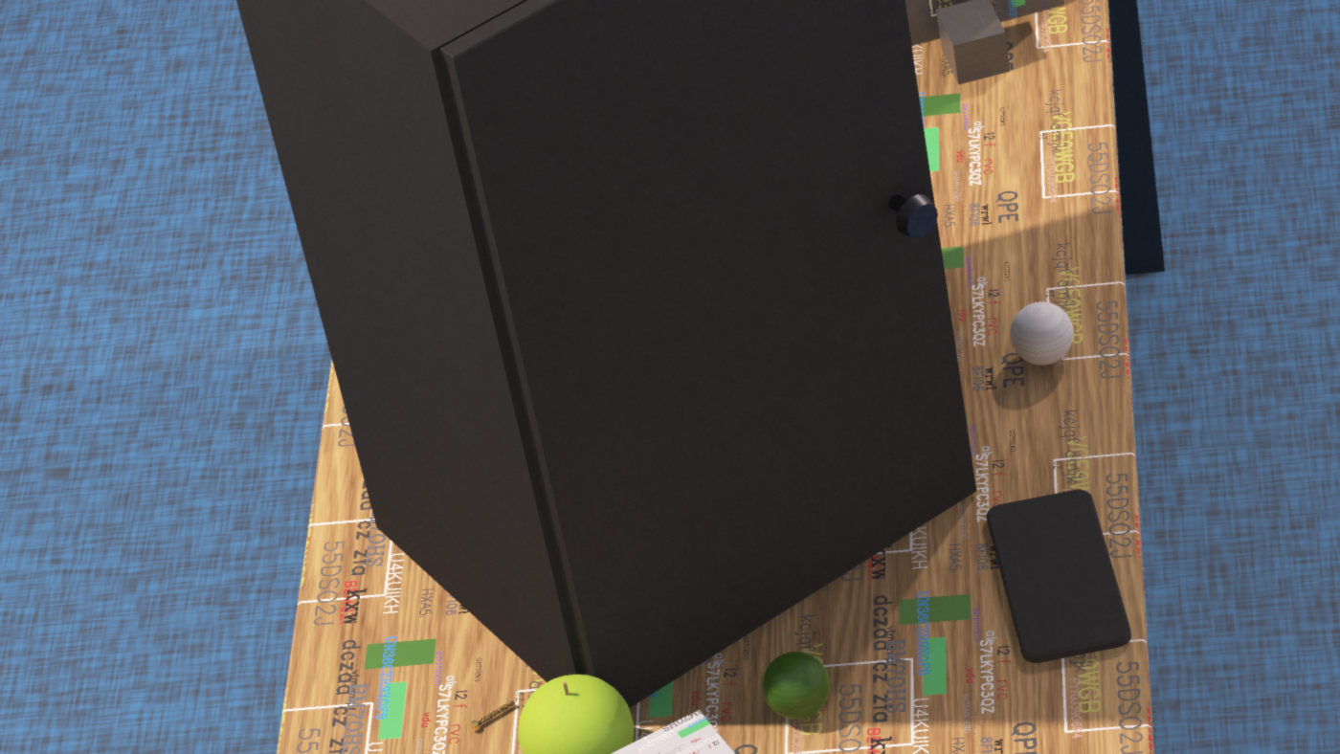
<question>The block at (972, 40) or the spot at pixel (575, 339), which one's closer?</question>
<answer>The spot at pixel (575, 339)</answer>
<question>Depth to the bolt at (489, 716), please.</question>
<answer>Approximately 9.5 feet</answer>
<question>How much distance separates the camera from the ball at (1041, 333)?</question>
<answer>Approximately 10.0 feet</answer>
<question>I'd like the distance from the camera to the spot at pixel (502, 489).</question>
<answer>Approximately 9.2 feet</answer>
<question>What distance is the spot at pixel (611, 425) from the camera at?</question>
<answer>Approximately 9.0 feet</answer>
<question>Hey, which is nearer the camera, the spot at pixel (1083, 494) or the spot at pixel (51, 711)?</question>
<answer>The spot at pixel (1083, 494)</answer>
